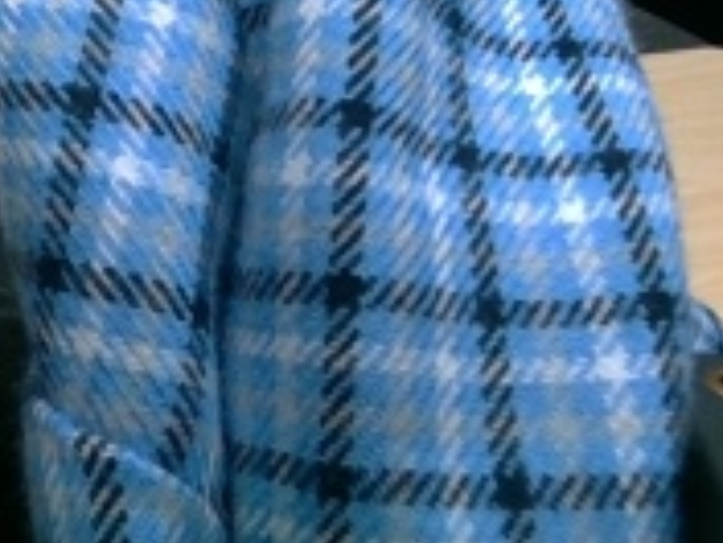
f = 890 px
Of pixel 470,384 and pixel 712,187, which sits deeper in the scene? Pixel 712,187
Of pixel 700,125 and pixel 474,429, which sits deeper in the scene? Pixel 700,125
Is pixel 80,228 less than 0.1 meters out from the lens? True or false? True
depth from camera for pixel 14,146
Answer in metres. 0.059 meters
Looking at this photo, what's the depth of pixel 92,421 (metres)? 0.059 meters
